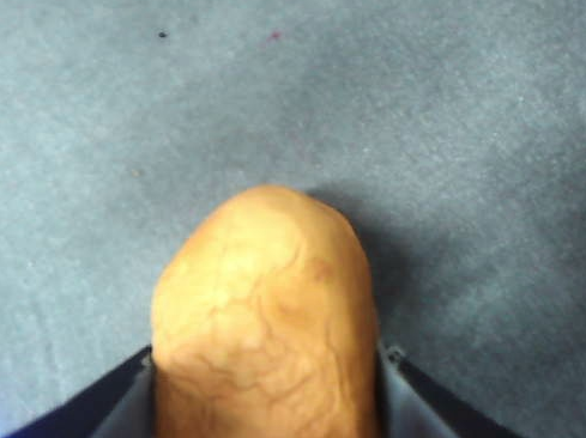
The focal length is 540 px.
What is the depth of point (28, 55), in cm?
16.6
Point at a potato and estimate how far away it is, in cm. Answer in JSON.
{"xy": [264, 322], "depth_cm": 10.5}
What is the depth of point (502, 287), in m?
0.155
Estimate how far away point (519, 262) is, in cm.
15.5
